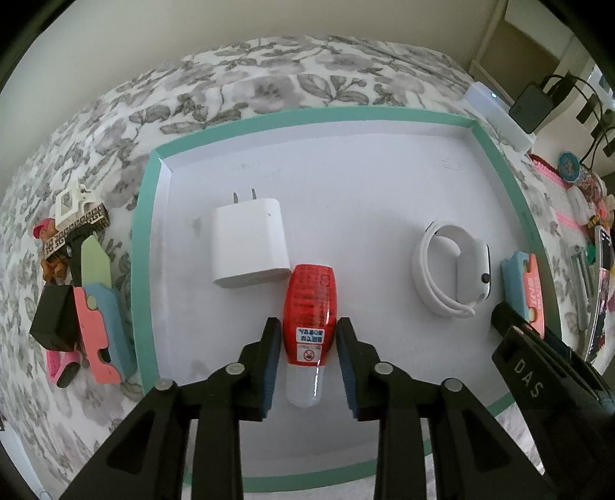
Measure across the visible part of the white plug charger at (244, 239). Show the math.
Physical size ≈ 4.0 cm
Edge pixels: (211, 245), (284, 232)
Apparent size = √((284 − 211)² + (245 − 232)²) = 74 px
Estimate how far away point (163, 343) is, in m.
0.126
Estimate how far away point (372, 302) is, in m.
0.137
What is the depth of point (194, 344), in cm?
13.0
